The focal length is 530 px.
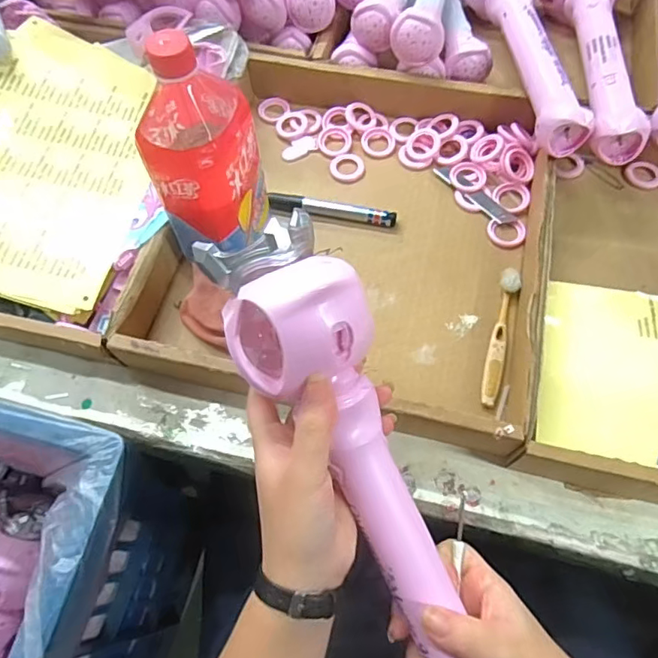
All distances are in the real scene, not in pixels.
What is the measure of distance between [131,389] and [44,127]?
0.297 meters

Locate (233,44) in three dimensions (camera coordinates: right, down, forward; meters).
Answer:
(-0.104, -0.310, 0.581)

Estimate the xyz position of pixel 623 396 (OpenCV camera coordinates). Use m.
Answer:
(0.255, 0.058, 0.460)

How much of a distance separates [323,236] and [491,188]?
186mm

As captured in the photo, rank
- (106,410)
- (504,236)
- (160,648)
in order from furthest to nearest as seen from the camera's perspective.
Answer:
(160,648)
(504,236)
(106,410)

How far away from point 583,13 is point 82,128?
0.554 meters

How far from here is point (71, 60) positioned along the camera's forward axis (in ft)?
1.929

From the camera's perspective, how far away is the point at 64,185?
1.716ft

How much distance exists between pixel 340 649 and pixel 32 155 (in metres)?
0.546

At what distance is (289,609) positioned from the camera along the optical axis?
28.8 centimetres

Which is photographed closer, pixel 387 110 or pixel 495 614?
pixel 495 614

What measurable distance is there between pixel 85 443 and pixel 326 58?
47.3cm

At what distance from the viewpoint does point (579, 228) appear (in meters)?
0.544

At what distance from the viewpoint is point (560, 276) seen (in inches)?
20.96

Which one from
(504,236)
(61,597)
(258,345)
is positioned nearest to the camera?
(258,345)

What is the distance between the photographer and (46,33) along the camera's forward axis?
59.7 centimetres

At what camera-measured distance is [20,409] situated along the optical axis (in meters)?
0.452

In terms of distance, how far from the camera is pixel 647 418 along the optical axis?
452 mm

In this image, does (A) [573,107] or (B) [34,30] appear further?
(B) [34,30]

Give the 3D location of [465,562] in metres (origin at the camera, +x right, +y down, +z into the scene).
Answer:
(0.091, 0.156, 0.357)

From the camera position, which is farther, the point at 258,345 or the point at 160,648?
the point at 160,648

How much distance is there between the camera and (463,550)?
360 millimetres

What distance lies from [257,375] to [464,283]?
11.09 inches
